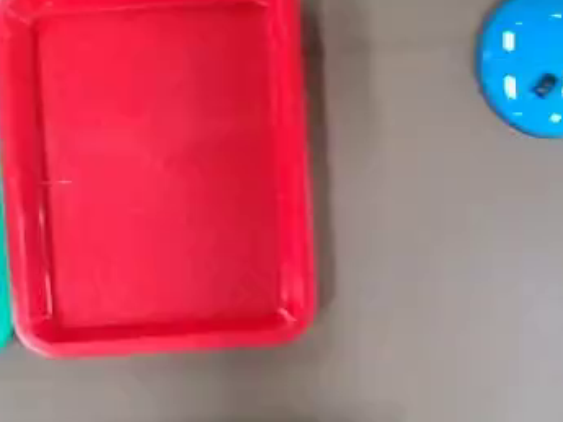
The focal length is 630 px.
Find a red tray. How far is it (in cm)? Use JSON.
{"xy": [150, 88], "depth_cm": 56.8}
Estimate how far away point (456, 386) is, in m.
0.59
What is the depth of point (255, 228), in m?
0.57
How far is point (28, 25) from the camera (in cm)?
55.8
